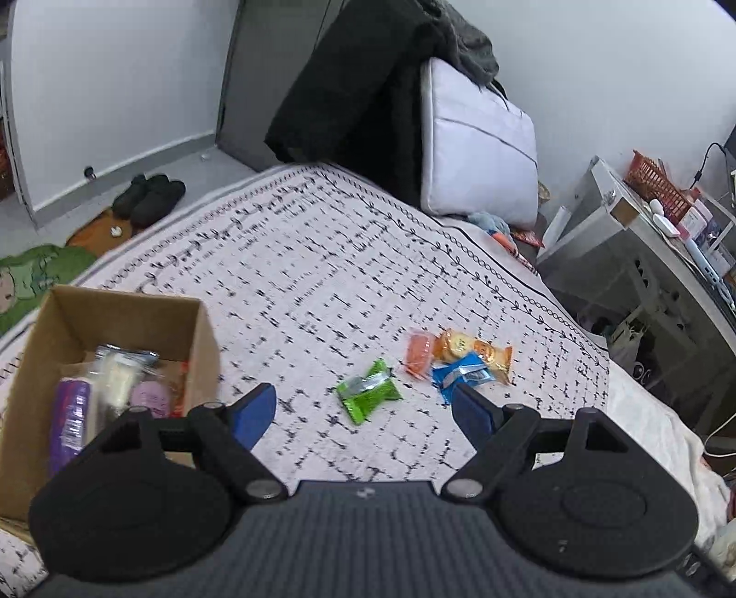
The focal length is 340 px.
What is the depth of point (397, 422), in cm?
31.8
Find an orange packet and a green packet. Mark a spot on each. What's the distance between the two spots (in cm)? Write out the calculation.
Orange packet: at (474, 352), depth ≈ 37.1 cm
Green packet: at (368, 391), depth ≈ 31.0 cm
Offset in the image plane ≈ 12.3 cm
Depth offset = 37.1 - 31.0 = 6.1 cm
Total distance = sqrt(offset in the image plane^2 + depth offset^2) = sqrt(12.3^2 + 6.1^2) = 13.7 cm
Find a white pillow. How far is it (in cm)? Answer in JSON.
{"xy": [479, 147], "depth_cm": 52.9}
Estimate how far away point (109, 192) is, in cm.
97.5
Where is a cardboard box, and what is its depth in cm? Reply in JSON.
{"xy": [203, 341], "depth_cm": 22.2}
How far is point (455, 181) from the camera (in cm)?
51.8
